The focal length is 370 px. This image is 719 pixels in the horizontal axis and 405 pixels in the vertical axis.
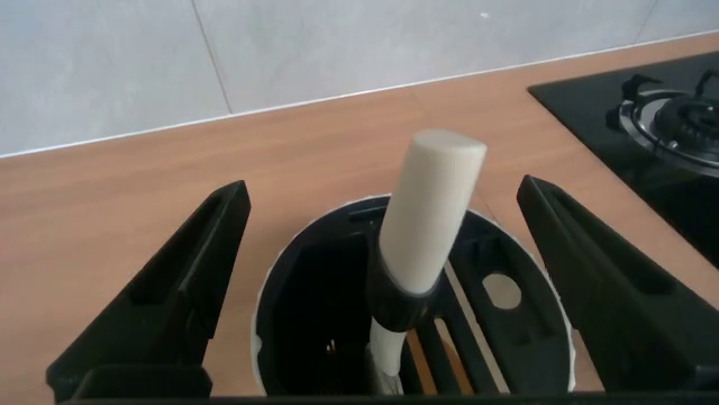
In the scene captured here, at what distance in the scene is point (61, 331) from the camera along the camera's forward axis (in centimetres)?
35.6

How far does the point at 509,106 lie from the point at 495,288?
0.47 meters

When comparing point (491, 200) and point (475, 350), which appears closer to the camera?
point (475, 350)

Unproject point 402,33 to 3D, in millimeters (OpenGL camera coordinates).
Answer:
(75, 287, -602)

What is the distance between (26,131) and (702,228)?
878mm

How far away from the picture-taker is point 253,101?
0.62 meters

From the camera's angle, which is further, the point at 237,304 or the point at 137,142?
the point at 137,142

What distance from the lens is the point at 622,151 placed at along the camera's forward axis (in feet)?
1.46

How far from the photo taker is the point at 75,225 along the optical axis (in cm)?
44.4

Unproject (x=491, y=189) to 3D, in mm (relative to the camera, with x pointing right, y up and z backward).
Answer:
(162, 22, -442)

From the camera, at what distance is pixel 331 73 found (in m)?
0.62

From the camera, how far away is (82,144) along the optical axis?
55.2 centimetres

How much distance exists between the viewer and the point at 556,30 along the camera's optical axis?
63.8cm

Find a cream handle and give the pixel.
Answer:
(433, 214)

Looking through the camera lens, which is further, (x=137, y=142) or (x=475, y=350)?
(x=137, y=142)

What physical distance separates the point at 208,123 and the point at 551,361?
580mm

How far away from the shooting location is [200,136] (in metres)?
0.56

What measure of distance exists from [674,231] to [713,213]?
4.2 centimetres
